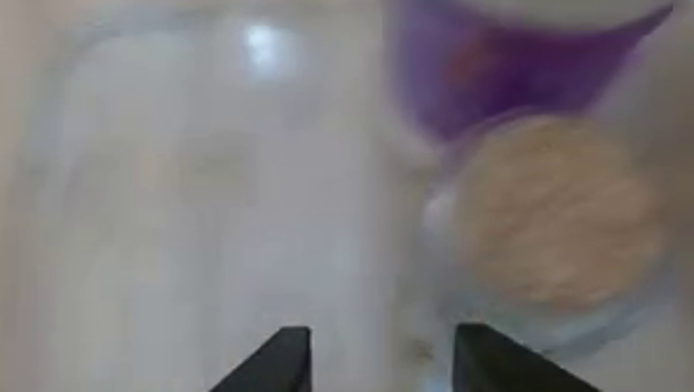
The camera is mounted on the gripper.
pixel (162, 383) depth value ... 16 centimetres.
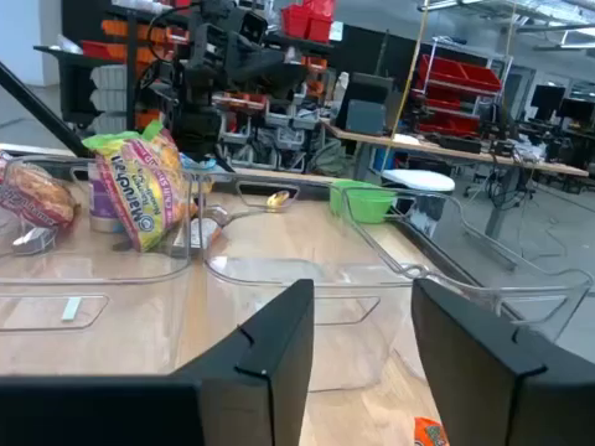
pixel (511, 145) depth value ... 267 centimetres.
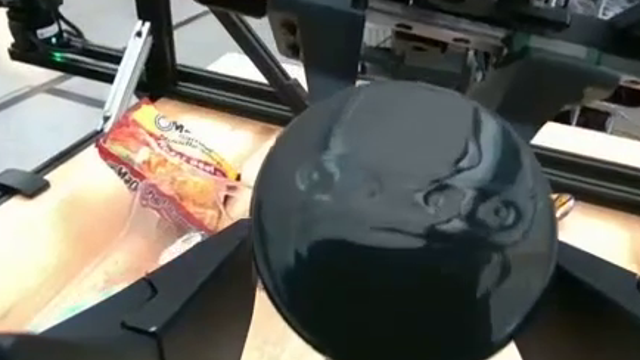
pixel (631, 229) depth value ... 50 centimetres.
